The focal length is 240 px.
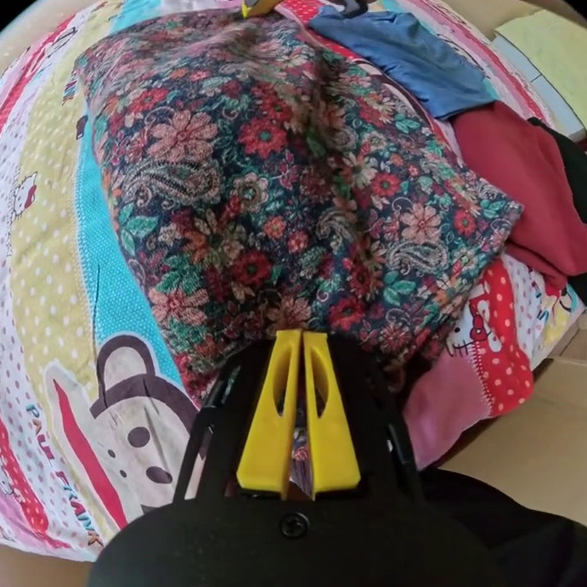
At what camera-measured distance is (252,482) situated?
0.171 feet

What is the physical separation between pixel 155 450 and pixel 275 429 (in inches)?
4.86

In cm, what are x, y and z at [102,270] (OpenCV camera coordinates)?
(-13.7, -2.3, 14.3)

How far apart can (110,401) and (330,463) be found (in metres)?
0.159

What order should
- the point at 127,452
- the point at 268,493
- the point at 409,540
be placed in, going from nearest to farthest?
the point at 409,540, the point at 268,493, the point at 127,452

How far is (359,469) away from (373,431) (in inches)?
0.57

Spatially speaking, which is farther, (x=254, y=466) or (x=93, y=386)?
(x=93, y=386)

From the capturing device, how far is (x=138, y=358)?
0.138 metres

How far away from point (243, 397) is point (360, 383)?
0.045m

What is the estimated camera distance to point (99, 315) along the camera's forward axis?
0.452 ft

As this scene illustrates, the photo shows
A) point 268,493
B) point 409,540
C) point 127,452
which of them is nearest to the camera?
point 409,540

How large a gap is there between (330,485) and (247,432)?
3.1 centimetres

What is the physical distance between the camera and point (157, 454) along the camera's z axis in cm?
12.5

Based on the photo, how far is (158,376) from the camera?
0.454ft

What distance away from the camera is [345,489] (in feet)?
0.165

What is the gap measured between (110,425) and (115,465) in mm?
33

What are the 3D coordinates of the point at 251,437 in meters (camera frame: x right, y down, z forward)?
(-0.014, 0.044, 0.065)

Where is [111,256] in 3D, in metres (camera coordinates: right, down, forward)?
(-0.130, -0.033, 0.146)

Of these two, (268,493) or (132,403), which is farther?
(132,403)

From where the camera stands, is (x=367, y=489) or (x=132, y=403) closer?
(x=367, y=489)

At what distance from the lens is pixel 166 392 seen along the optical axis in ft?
0.451

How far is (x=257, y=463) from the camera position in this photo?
0.189 ft

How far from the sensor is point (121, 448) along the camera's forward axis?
0.121 m
